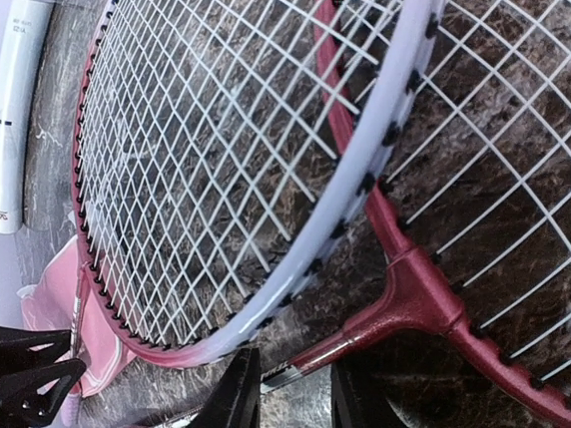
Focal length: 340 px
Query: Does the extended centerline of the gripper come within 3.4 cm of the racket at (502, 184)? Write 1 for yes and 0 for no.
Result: 0
